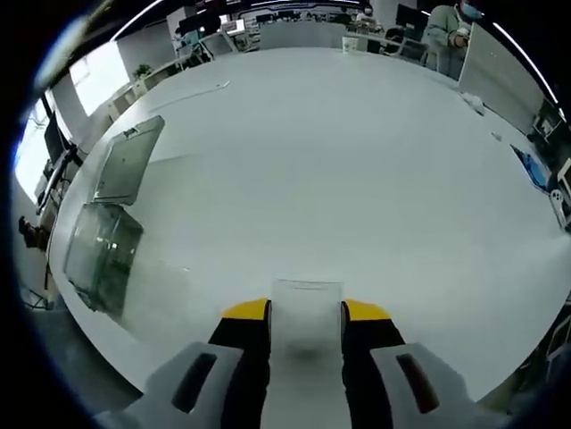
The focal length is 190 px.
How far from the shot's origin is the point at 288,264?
0.465ft

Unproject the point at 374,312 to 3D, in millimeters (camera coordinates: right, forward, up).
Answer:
(39, 84, -50)

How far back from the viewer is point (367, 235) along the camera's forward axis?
0.15 metres

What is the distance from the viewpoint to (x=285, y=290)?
132 mm

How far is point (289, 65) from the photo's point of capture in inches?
16.95

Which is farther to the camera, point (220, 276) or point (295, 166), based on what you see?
point (295, 166)

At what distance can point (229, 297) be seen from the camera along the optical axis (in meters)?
0.13

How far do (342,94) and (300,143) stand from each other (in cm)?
18.2

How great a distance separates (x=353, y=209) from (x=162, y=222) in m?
0.20

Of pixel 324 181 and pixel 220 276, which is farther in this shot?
pixel 324 181

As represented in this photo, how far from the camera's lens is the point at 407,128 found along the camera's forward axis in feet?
0.77

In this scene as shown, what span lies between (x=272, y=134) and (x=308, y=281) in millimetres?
186

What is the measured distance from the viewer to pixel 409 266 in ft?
0.44

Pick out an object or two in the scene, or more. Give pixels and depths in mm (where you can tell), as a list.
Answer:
- white counter (357, 161): 195 mm
- clear divider (306, 313)

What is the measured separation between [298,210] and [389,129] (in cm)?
19.2

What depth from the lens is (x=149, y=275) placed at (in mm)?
137

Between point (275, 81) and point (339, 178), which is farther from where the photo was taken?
point (275, 81)

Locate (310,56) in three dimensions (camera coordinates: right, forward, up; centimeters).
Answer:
(4.0, 50.7, 59.5)
